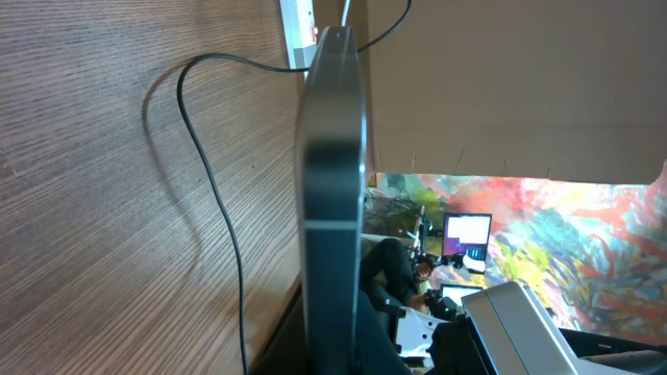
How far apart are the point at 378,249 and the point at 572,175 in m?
1.285

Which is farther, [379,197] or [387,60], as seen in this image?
[379,197]

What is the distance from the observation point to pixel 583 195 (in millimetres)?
2119

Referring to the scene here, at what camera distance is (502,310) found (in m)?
0.125

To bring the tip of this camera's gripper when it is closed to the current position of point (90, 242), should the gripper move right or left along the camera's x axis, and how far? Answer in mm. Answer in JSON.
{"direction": "left", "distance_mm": 161}

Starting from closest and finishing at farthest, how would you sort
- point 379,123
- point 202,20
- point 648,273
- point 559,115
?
point 202,20 < point 559,115 < point 379,123 < point 648,273

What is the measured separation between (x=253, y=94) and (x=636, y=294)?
114.59 inches

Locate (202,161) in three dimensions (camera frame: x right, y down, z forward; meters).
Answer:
(-0.123, -0.025, 0.316)

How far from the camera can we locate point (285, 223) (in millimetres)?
484

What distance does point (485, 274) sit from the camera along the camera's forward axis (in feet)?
8.314

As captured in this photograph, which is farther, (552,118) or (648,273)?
(648,273)

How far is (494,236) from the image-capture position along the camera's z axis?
240.7cm

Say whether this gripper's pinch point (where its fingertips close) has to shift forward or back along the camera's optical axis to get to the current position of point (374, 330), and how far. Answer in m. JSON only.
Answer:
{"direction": "back", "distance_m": 0.026}

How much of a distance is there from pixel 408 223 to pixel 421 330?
2.031 m

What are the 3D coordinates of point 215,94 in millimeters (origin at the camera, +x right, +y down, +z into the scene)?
(-114, -91, 324)

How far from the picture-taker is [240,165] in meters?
0.372

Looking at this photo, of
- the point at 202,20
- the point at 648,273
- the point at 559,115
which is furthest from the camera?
the point at 648,273

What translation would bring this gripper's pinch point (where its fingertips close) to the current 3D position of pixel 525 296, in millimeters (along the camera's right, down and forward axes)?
(73, 7, 30)

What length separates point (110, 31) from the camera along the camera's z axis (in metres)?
0.223

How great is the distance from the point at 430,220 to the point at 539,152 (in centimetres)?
175.8

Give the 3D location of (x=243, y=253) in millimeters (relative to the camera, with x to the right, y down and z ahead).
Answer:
(-105, 75, 392)

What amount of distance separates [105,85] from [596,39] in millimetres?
834

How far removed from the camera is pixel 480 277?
2.540 m

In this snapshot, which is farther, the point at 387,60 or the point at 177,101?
the point at 387,60

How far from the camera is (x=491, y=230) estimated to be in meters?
2.395

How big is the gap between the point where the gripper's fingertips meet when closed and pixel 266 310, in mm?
393
